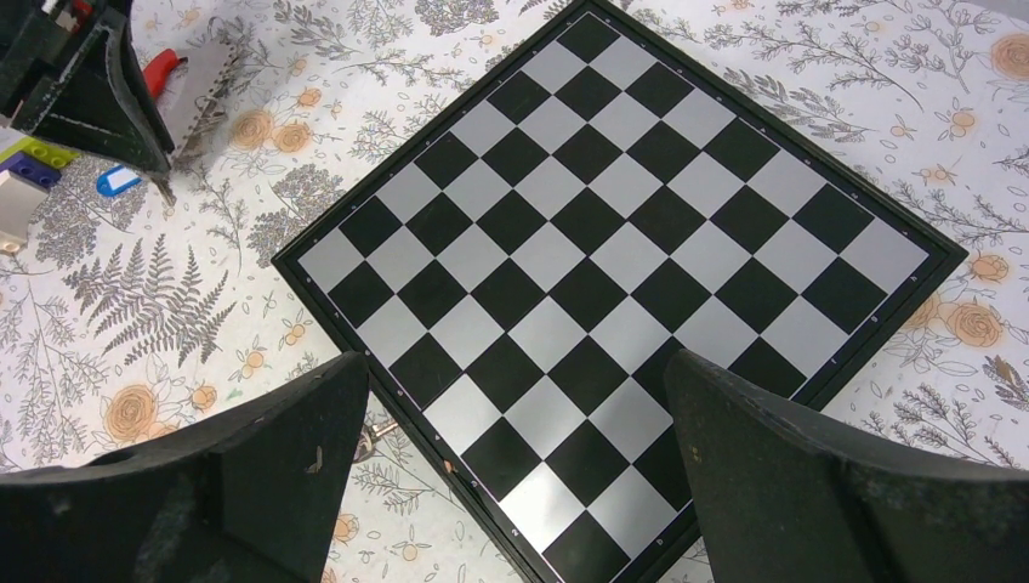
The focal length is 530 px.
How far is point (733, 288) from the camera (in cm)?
31.7
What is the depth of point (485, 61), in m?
0.421
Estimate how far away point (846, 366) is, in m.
0.295
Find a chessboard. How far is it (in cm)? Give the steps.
Pixel: (606, 224)
Opposite edges: (429, 457), (762, 112)
Span in pixels = sqrt((762 - 429)^2 + (457 - 112)^2) = 479 px
Physical span: about 31.0 cm
Depth = focal length * physical span / span in pixels = 530 * 31.0 / 479 = 34.3 cm
